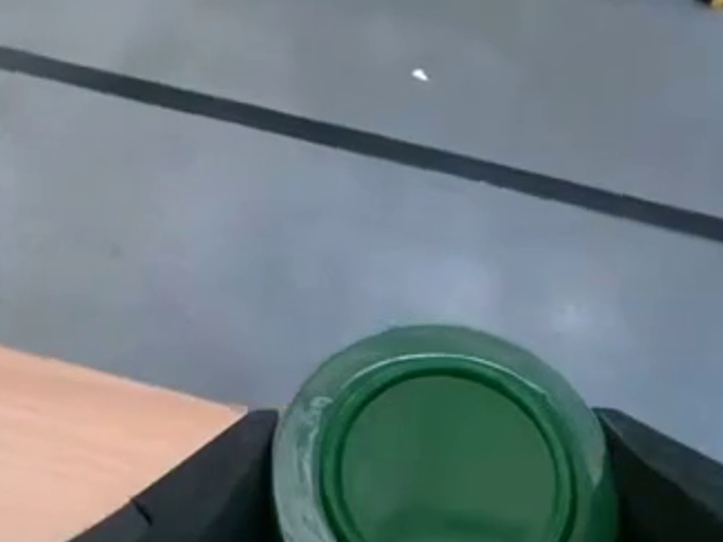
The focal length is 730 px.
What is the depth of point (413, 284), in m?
1.420
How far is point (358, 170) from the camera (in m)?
1.563
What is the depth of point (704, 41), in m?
1.972
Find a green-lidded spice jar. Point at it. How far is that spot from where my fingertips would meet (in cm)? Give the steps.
Where the fingertips would meet: pixel (439, 447), depth ≈ 10.9 cm
Green-lidded spice jar: pixel (445, 489), depth ≈ 8.6 cm
Ahead = object depth − fingertip depth = 8.6 − 10.9 = -2.3 cm
Right of the fingertips ≈ -0.1 cm
Down from the fingertips ≈ 0.1 cm
Total distance = √(ahead² + right² + down²) = √((-2.3)² + (-0.1)² + 0.1²) = 2.3 cm
